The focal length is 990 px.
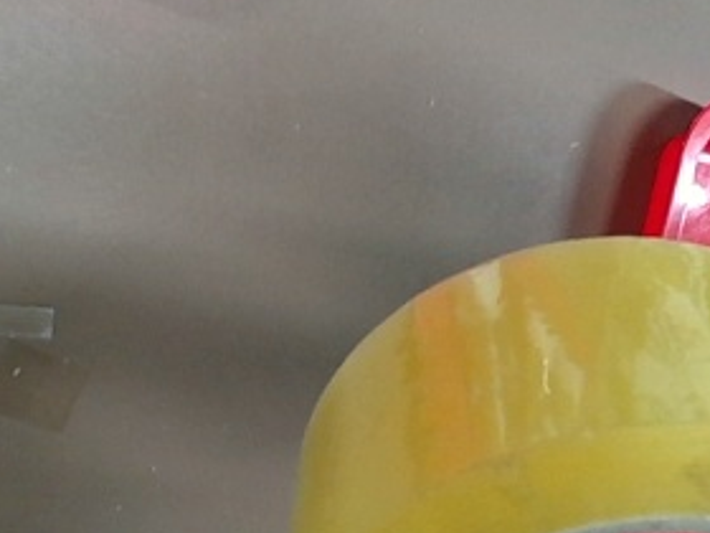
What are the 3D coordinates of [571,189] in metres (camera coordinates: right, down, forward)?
(0.104, -0.037, 0.469)

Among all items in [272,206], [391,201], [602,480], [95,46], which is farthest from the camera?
[391,201]

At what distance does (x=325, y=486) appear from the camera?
13.6 cm

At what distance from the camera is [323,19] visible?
370mm

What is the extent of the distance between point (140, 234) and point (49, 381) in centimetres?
5.9

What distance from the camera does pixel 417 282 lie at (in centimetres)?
42.4

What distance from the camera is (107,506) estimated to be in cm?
35.7

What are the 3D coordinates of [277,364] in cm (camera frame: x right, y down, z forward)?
(-3.0, 3.9, 38.9)

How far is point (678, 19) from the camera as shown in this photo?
0.489 metres

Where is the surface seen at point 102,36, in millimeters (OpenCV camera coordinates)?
(-81, -74, 323)

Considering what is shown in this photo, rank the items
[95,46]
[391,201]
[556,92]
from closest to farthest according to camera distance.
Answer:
[95,46] < [391,201] < [556,92]

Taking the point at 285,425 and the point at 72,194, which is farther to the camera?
the point at 285,425

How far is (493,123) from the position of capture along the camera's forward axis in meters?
0.430

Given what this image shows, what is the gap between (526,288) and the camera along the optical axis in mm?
140

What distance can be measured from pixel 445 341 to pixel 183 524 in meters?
0.267

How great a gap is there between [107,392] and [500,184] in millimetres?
196

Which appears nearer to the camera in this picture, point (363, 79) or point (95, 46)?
point (95, 46)

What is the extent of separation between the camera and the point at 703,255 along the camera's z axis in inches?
5.67

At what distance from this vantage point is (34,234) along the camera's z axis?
322 mm

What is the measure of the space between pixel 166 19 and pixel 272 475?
182 millimetres

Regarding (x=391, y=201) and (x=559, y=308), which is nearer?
(x=559, y=308)

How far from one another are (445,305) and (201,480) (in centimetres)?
25.5

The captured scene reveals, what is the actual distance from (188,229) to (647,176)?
258 millimetres
